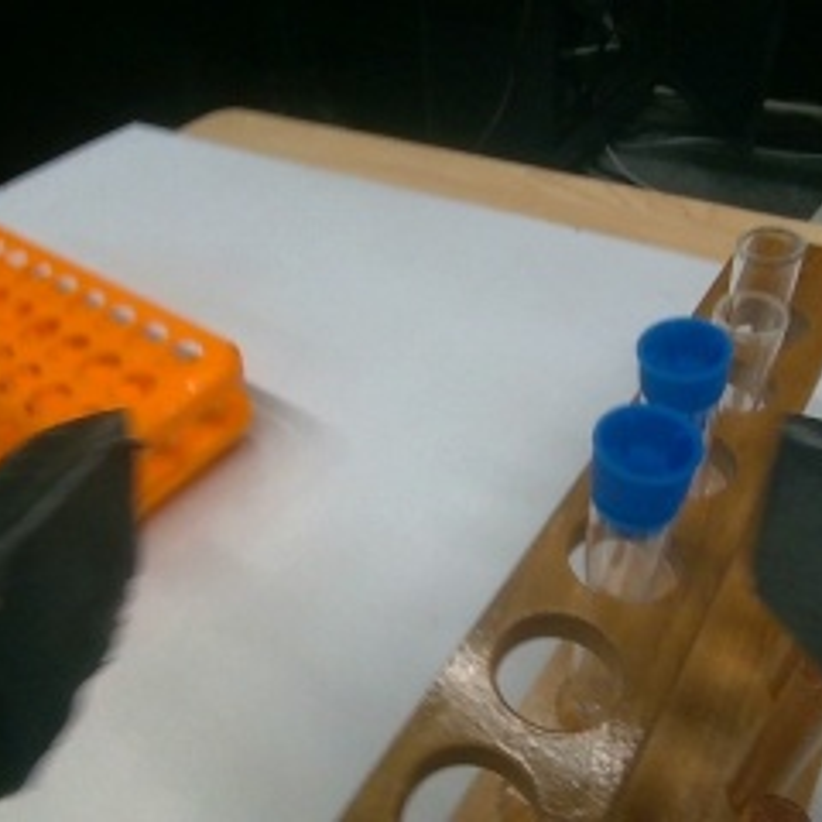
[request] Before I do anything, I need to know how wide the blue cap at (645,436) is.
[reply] 1.5 cm
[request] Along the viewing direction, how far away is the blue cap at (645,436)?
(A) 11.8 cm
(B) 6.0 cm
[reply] A
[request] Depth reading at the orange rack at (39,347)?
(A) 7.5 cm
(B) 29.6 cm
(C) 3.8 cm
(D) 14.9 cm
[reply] B
